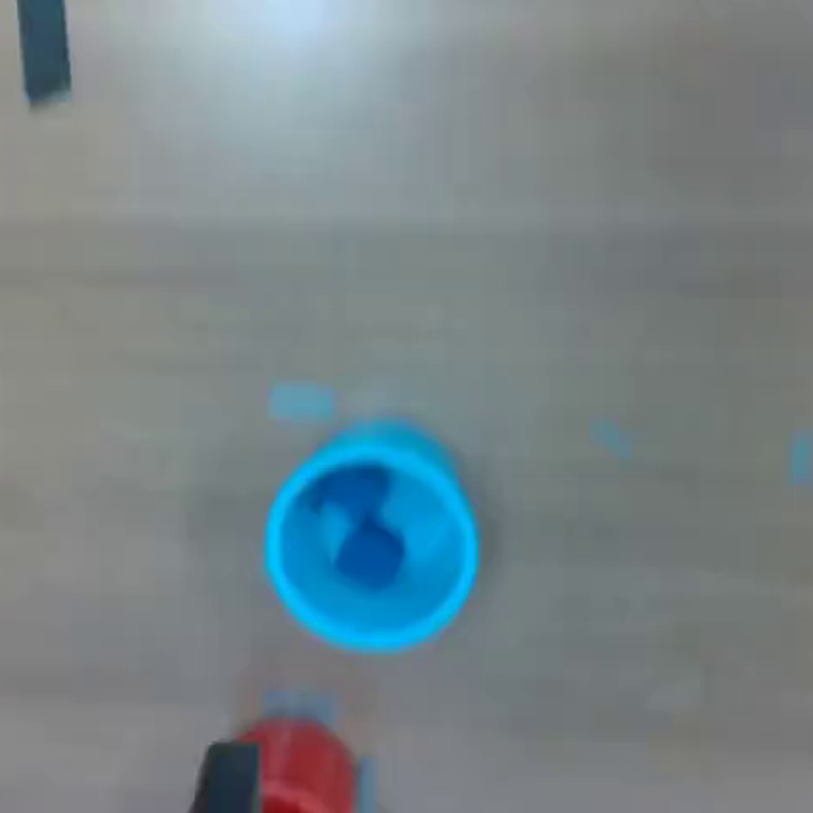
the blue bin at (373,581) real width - 4.0 in
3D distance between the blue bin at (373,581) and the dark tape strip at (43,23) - 12.5 in
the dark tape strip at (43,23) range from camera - 19.8 in
